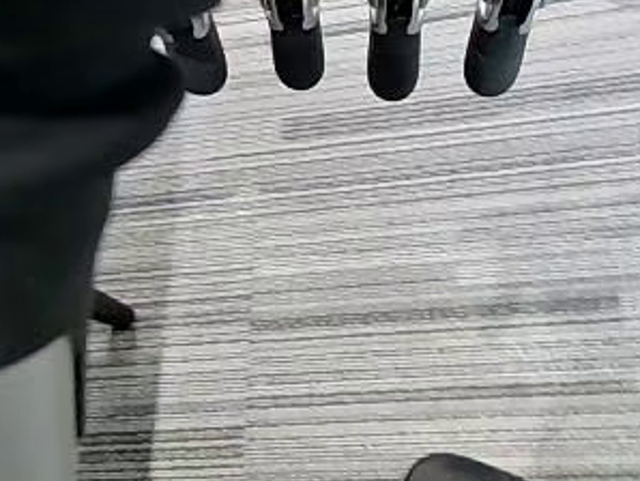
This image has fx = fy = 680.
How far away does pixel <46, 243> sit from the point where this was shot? 6.5 cm
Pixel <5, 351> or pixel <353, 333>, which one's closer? pixel <5, 351>
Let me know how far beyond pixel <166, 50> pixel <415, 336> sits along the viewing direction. 43.5 cm
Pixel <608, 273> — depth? 55.2 cm
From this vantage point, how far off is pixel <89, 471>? 62.1 cm
